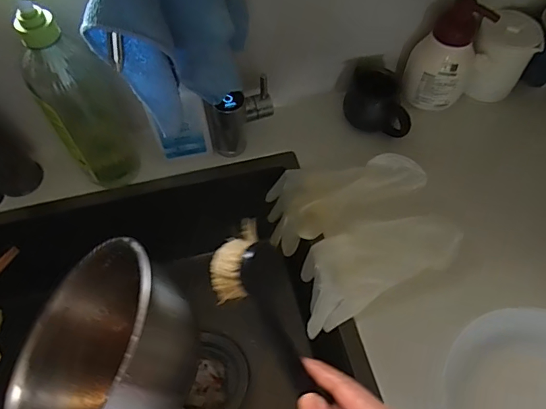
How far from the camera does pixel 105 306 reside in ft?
1.76

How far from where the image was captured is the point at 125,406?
1.186 feet

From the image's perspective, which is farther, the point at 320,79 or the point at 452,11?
the point at 320,79

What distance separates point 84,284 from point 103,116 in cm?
21.5

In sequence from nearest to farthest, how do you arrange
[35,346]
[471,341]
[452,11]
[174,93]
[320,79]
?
[174,93] → [471,341] → [35,346] → [452,11] → [320,79]

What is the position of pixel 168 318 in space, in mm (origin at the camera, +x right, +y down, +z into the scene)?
(-93, 102, 393)

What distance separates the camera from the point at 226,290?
345mm

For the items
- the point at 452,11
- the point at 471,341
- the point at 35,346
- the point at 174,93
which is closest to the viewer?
the point at 174,93

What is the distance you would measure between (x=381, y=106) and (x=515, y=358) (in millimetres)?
341

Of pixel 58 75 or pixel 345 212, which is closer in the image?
pixel 58 75

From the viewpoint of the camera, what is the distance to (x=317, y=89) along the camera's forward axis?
65.0cm

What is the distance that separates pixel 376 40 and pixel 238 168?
269mm

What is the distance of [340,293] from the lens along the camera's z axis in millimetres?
503

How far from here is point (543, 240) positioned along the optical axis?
498 millimetres

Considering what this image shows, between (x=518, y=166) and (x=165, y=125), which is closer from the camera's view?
(x=165, y=125)

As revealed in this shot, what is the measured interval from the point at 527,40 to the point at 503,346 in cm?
39.9

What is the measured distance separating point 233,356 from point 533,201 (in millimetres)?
473

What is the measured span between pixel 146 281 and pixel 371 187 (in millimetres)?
308

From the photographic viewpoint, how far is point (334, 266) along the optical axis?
1.692 feet

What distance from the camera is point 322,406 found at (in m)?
0.30

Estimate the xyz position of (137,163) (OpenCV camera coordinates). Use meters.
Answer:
(-0.184, -0.056, 0.596)

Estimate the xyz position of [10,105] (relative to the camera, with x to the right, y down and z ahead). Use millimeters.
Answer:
(-332, -126, 559)

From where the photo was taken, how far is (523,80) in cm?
66.8
